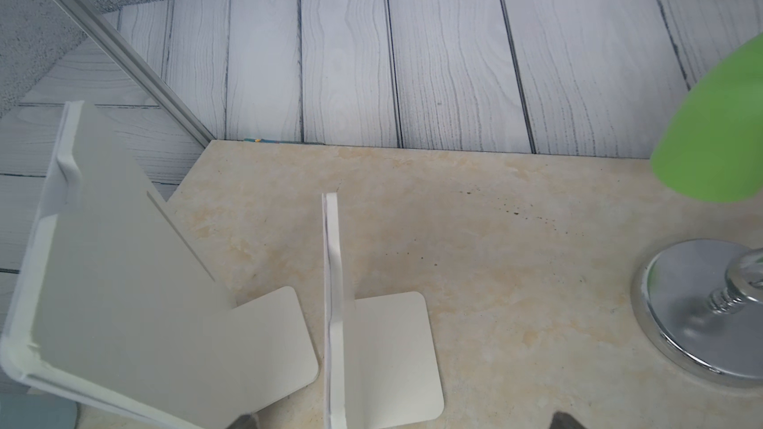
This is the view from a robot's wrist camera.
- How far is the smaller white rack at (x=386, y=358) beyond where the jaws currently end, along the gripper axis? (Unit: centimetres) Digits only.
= 20.5
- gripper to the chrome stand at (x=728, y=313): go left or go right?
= right
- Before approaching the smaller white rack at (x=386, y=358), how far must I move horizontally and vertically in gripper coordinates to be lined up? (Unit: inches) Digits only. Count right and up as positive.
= (-1.0, -7.2)
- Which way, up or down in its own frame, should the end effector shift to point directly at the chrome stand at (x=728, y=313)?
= down
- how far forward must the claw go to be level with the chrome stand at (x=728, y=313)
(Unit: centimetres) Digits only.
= 17.6
